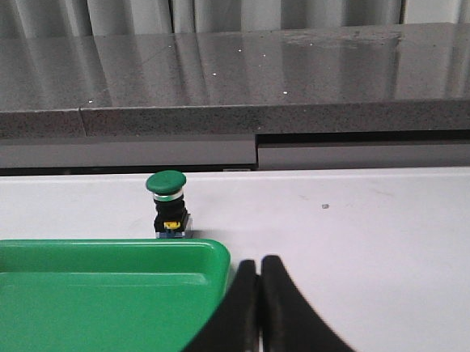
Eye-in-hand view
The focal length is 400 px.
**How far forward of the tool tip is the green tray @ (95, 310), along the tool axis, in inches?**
About 7.1 in.

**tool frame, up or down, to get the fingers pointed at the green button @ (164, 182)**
For pointing at the green button @ (164, 182), the required vertical shift in the tool frame is down.

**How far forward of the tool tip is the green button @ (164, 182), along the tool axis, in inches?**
About 10.0 in.

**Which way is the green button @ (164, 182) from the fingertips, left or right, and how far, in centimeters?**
9.2 cm left to line up with the green button @ (164, 182).

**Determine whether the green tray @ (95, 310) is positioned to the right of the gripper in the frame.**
No

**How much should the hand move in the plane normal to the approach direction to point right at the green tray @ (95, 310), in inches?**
The alignment correction needed for the green tray @ (95, 310) in the gripper's frame is 5.5 in left and 6.0 in down.

